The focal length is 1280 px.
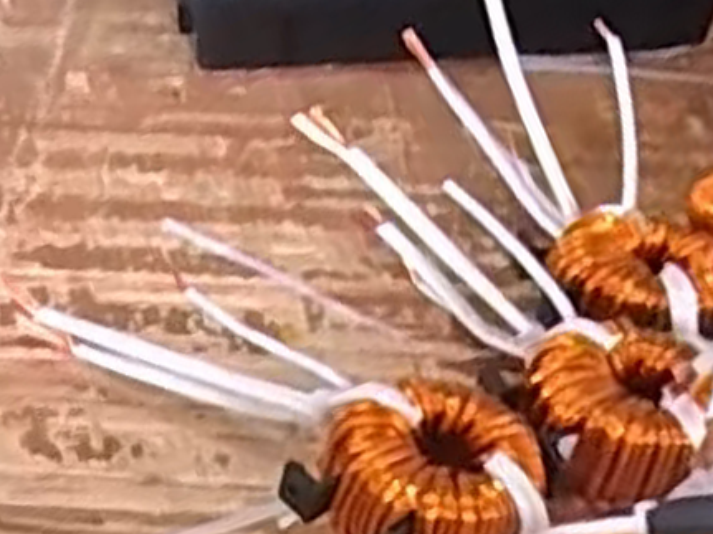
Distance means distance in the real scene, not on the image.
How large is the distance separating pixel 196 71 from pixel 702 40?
329 millimetres

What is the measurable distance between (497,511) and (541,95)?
1.246 ft

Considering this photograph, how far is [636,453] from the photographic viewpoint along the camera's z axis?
1.748 feet

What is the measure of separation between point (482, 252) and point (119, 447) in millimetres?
238

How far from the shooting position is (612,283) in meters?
0.601

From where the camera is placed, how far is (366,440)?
0.501 meters

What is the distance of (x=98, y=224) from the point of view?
0.675 meters

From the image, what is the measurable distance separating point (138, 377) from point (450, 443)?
146mm

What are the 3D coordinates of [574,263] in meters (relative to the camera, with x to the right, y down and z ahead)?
(0.098, -0.002, 0.624)

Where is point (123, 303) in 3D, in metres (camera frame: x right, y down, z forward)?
(-0.114, 0.018, 0.624)

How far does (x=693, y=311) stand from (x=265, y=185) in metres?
0.240

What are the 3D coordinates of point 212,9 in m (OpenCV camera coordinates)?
(-0.088, -0.158, 0.782)

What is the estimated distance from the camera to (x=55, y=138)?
2.408 ft

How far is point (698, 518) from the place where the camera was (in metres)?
0.456

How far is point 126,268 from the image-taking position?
0.646 metres

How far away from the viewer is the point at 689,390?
53.3cm

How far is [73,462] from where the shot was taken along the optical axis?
534 mm
